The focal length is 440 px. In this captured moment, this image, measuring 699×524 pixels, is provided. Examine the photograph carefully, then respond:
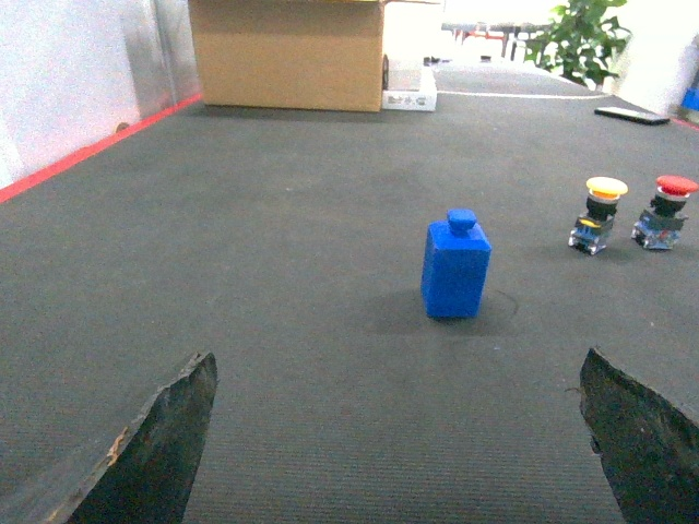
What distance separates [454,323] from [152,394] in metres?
0.331

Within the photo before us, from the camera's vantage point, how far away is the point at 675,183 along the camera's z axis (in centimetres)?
47.7

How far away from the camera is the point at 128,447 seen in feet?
0.222

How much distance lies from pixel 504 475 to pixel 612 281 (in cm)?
27.4

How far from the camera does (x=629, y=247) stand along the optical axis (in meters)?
0.515

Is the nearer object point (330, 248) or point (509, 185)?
point (330, 248)

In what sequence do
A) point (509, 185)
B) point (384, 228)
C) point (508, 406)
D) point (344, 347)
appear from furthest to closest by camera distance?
point (509, 185) > point (384, 228) > point (344, 347) > point (508, 406)

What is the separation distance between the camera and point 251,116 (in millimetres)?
1055

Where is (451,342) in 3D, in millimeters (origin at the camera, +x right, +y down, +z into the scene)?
(75, 57, 366)

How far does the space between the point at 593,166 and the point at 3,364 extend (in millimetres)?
869

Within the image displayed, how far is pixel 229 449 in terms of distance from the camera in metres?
0.279

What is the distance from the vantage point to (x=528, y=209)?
61.0 cm

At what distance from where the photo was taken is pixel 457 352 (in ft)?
1.168

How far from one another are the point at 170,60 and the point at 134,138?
42.1cm

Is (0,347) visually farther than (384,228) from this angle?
No

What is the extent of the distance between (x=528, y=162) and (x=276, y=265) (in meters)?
0.558

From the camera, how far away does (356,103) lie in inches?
43.91

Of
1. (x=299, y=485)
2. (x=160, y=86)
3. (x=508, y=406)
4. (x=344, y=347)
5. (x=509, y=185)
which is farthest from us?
(x=160, y=86)

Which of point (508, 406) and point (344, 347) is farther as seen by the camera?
point (344, 347)

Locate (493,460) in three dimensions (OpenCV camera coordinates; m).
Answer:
(0.083, 0.118, 0.277)

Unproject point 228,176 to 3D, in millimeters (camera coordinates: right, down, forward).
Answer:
(-210, -155, 705)

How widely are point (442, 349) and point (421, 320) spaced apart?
0.040 meters

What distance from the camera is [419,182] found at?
2.270ft
